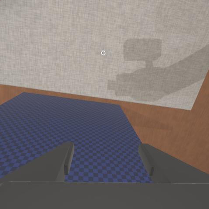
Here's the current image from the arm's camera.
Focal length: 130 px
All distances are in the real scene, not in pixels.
**Can you estimate how far point column 91, row 125 is from point column 164, row 62? Tell me briefly.**
Roughly 0.52 metres.

**Compute the depth of point column 172, row 60 in camera coordinates. Tell me briefly.**
Roughly 0.33 metres.

**Depth of point column 91, row 125 from the viewer? Tell me briefly.**
Around 0.75 metres.

**How much is the distance from point column 7, row 167 to point column 62, row 0? Tell me briefly.**
About 0.48 metres.

**Estimate the camera's range to point column 58, row 45. Answer in a sentence.**
It's about 0.29 metres away.

**Depth-wise, point column 164, row 62 or point column 62, row 0: which comes first? Answer in a sentence.**
Point column 62, row 0 is nearer the lens.

**Please estimate how far point column 172, row 60 lies from point column 175, row 42. Tell me briefly.**
Around 0.04 metres.

**I want the one farther from the camera, point column 7, row 167 or point column 175, row 42. Tell me briefly.**
point column 7, row 167

